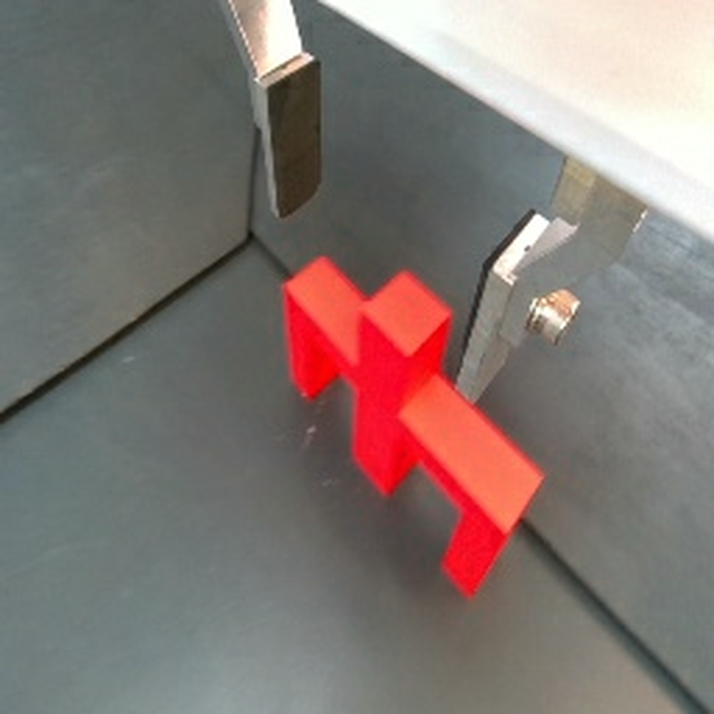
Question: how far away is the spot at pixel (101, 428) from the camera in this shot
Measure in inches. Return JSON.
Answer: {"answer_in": 11.2}

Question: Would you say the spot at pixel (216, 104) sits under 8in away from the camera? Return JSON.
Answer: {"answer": false}

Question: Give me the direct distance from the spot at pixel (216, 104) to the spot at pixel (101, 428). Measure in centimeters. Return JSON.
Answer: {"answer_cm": 20.7}

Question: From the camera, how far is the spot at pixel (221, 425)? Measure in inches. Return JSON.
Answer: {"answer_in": 11.3}

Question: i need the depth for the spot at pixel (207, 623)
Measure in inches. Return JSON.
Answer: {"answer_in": 9.0}

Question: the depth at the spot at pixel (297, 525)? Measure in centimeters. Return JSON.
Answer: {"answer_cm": 25.6}

